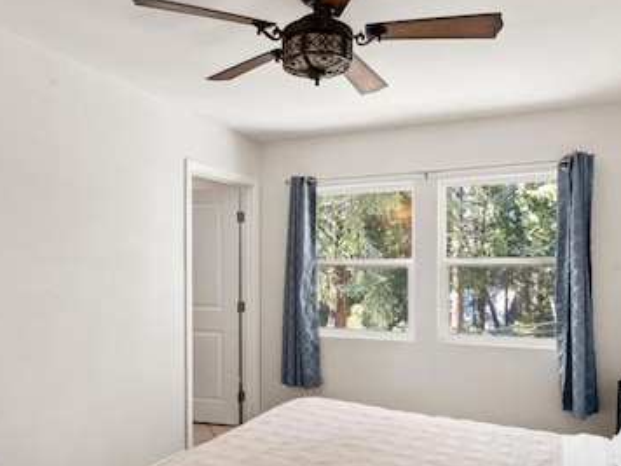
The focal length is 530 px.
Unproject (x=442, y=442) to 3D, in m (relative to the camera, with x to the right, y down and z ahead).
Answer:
(0.57, 0.92, 2.27)

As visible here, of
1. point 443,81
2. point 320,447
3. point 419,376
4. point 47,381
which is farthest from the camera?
point 419,376

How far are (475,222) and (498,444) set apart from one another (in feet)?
6.69

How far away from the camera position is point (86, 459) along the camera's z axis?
288 cm

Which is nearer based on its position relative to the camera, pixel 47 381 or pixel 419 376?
pixel 47 381

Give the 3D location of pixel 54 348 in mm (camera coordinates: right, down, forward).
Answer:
(-1331, 604, 2738)

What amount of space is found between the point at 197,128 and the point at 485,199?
7.12 ft

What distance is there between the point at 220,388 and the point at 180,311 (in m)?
1.20

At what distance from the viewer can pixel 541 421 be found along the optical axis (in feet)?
11.8

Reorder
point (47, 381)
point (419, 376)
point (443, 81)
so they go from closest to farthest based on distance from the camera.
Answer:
point (47, 381), point (443, 81), point (419, 376)

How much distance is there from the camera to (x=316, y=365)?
426 centimetres

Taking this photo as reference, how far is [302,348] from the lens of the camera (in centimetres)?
425

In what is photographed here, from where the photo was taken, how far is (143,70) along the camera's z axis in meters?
3.03

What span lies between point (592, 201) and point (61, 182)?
3268 mm

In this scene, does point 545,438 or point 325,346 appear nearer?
point 545,438

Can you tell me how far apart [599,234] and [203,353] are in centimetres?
322

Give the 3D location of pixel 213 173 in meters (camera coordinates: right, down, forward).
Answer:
(-0.72, -0.43, 4.01)

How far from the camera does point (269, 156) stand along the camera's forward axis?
15.2 ft

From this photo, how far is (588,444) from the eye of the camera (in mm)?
2256

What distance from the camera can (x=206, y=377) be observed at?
4595 mm

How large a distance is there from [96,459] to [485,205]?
3099mm

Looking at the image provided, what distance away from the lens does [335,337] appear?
169 inches

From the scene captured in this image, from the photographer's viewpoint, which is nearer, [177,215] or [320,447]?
[320,447]
